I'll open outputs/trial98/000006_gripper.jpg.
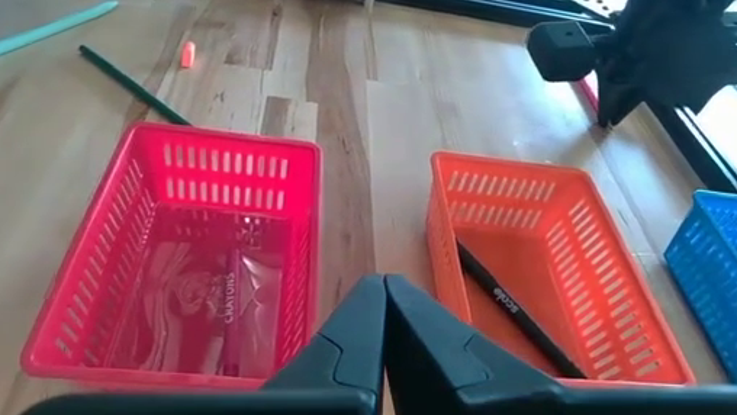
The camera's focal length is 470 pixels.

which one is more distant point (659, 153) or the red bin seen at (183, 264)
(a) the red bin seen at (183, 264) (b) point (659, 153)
(b) point (659, 153)
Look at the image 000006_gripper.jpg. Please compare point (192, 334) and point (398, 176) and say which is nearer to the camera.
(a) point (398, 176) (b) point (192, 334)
(b) point (192, 334)
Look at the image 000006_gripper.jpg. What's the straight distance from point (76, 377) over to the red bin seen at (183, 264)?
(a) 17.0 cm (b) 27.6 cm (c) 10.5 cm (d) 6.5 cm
(c) 10.5 cm
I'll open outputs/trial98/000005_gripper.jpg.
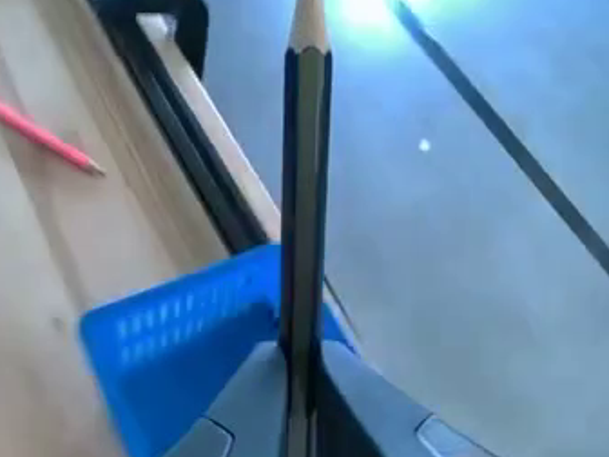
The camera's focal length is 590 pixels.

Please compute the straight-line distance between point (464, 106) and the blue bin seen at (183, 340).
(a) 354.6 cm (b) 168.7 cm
(b) 168.7 cm
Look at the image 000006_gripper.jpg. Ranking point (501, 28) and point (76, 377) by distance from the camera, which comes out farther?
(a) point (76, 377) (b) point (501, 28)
(b) point (501, 28)
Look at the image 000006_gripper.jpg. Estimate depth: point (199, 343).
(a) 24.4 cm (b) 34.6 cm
(a) 24.4 cm
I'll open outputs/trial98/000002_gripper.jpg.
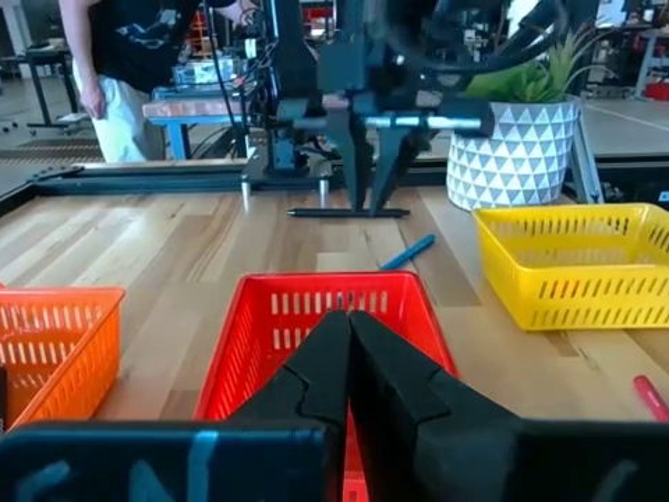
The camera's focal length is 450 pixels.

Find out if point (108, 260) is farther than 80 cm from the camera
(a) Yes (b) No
(b) No
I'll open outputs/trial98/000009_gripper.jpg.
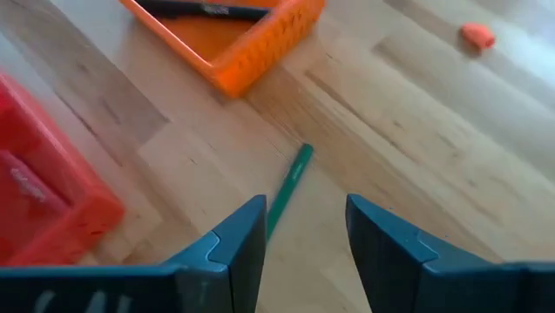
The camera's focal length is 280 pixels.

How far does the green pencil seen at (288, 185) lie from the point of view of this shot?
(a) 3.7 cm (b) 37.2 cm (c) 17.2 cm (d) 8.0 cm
(c) 17.2 cm
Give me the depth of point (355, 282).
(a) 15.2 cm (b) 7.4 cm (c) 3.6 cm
(a) 15.2 cm
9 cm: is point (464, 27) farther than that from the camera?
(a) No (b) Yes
(b) Yes
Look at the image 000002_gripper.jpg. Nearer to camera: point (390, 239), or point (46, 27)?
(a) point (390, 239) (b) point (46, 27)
(a) point (390, 239)
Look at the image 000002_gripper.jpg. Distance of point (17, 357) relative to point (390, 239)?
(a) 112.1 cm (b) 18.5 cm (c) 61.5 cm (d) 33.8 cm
(d) 33.8 cm
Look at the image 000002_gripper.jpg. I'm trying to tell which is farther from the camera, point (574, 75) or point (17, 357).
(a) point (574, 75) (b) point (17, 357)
(a) point (574, 75)
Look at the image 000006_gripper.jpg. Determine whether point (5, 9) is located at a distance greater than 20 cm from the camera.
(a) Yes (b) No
(a) Yes
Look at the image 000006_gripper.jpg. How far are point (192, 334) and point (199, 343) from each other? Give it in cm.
0.7 cm
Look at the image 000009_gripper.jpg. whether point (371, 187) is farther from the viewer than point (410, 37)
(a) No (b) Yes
(a) No
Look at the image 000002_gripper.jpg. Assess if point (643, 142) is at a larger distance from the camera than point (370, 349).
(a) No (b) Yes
(b) Yes
